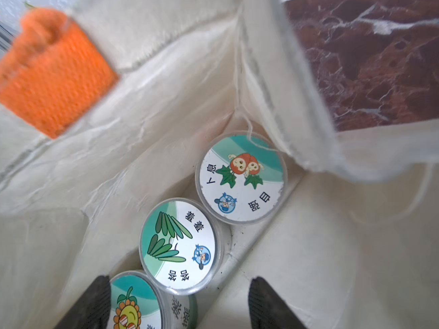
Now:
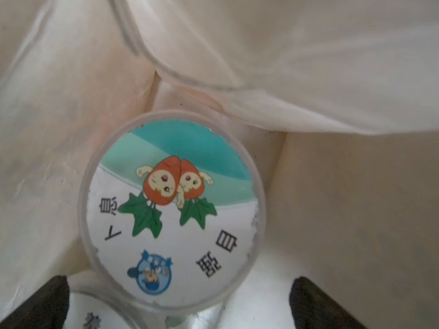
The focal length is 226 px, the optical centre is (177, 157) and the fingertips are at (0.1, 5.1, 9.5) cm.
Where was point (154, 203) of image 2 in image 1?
[234, 172]
